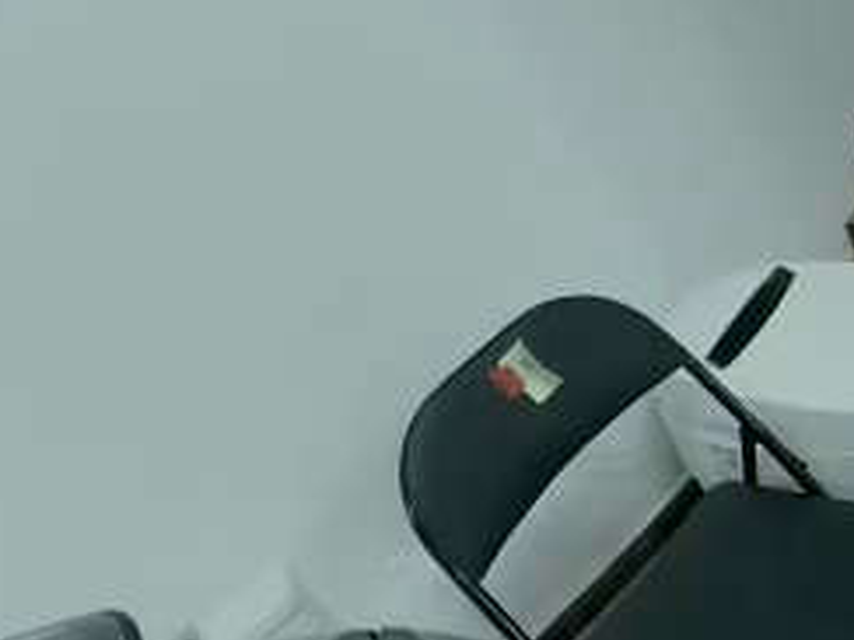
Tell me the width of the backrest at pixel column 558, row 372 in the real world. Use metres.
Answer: 0.186
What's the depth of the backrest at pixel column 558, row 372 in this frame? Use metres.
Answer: 0.675
